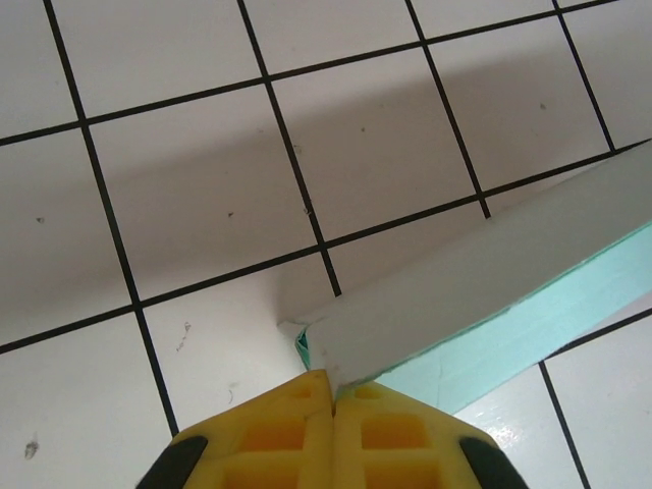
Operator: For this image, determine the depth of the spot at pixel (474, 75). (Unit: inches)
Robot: Somewhere near 9.7in.
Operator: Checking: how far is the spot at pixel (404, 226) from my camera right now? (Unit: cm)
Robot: I'd estimate 22.9cm.
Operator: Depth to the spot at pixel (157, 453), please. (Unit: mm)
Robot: I'd estimate 195mm.
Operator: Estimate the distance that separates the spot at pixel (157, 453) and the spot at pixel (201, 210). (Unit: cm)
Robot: It's about 12.3cm.
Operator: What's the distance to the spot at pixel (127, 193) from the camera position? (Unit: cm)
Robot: It's about 20.8cm away.
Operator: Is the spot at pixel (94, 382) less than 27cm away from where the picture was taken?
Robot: Yes
